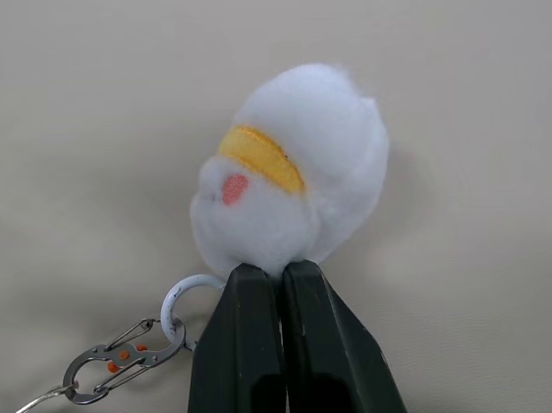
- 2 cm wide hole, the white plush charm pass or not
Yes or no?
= no
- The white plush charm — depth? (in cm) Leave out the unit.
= 8.8
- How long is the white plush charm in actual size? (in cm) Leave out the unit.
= 5.7
